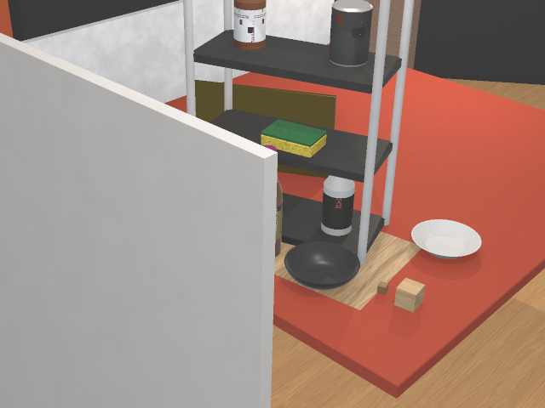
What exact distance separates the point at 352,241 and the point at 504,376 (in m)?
0.919

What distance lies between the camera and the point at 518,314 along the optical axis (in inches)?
100.43

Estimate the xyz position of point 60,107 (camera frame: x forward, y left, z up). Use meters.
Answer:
(1.054, 0.277, 0.126)

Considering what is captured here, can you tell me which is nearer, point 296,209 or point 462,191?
point 296,209

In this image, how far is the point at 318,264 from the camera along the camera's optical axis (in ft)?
5.237

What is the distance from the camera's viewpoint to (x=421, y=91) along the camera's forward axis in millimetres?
2402

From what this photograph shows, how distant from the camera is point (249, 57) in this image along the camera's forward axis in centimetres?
153.8

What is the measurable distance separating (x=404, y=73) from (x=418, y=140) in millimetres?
565

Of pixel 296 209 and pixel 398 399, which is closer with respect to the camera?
pixel 296 209

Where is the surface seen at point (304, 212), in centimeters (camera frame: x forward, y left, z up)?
(174.8, -6.9, -1.7)

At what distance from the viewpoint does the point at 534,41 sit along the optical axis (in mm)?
4148

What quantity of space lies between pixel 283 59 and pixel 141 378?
671mm

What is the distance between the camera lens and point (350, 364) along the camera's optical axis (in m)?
1.373

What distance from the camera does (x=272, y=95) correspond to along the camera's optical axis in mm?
1824

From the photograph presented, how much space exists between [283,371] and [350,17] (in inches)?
46.47

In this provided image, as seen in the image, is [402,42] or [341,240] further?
[341,240]

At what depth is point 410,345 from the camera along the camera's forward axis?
4.587 ft
